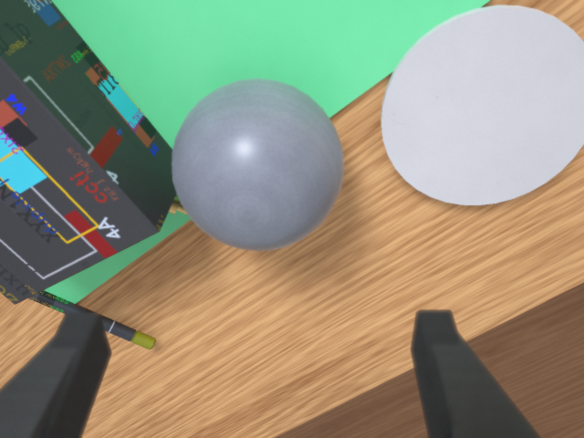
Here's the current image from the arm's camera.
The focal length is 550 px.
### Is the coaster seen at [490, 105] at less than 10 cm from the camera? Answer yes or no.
No.

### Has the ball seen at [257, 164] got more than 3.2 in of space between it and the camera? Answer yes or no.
Yes.

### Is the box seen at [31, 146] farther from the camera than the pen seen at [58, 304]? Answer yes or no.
No.

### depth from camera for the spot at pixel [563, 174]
25.0 cm.

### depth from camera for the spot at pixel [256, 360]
33.7 cm.

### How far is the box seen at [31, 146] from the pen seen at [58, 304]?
13.9 cm.

